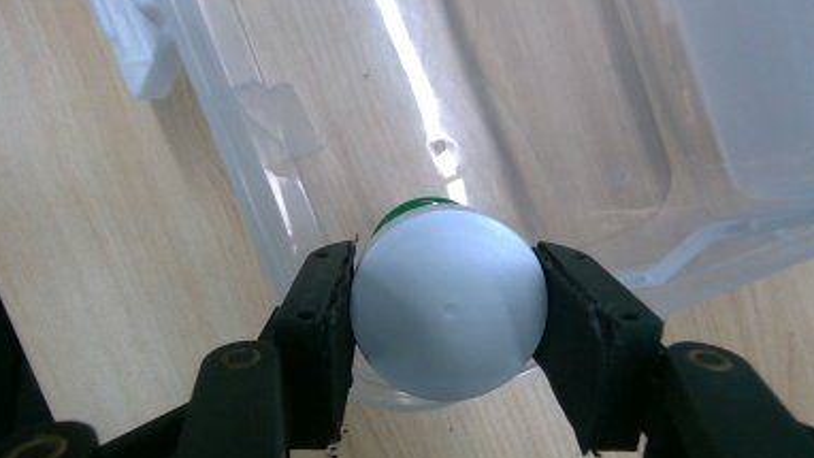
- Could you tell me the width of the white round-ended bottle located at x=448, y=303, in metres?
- 0.038 m
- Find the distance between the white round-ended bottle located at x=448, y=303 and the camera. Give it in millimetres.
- 88 mm
